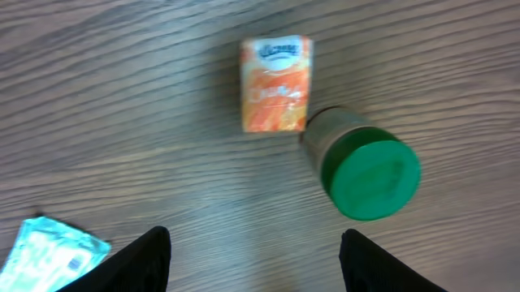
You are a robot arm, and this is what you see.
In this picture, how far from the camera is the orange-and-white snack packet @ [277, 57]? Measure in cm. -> around 19.8 centimeters
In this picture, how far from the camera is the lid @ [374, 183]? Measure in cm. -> around 18.1 centimeters
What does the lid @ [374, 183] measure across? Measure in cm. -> around 6.3 centimeters
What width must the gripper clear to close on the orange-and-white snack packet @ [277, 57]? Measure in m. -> around 0.054 meters
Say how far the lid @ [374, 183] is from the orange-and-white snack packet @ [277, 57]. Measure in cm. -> around 11.5 centimeters
